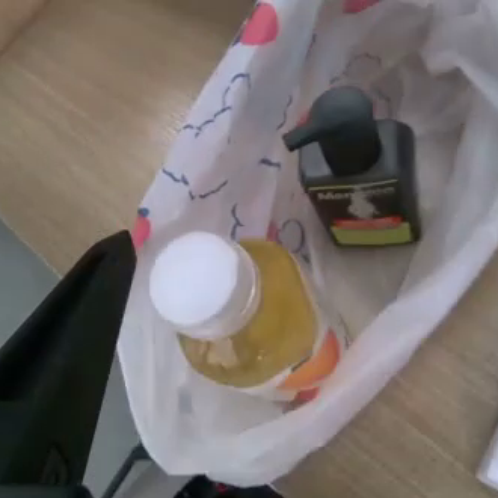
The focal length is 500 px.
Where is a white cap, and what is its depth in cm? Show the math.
Pixel: (202, 287)
Edges: (181, 332), (227, 240)
Span in pixels = √((227 - 181)² + (332 - 240)²) = 103 px
Actual span ≈ 4.0 cm
Distance = focal length · actual span / span in pixels = 500 · 4.0 / 103 = 19.4 cm
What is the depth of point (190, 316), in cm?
18.9
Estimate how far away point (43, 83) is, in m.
0.476
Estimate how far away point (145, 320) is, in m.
0.282
